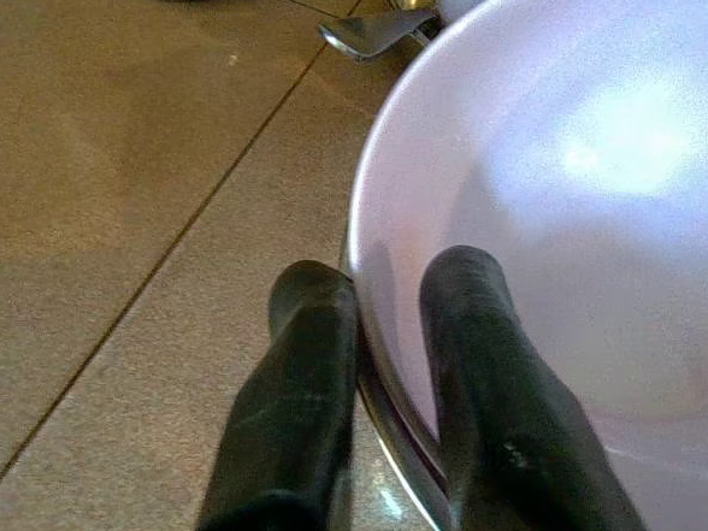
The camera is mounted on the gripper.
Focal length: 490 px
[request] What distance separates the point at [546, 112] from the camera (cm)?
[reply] Approx. 13.7 centimeters.
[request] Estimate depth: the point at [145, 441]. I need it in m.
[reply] Approx. 0.128 meters.
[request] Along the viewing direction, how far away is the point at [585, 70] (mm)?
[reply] Approx. 134 millimeters.
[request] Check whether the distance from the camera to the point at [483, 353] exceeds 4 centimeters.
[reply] Yep.
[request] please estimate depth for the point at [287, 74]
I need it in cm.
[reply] Approx. 22.4 centimeters.
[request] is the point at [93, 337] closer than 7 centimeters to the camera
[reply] Nope.
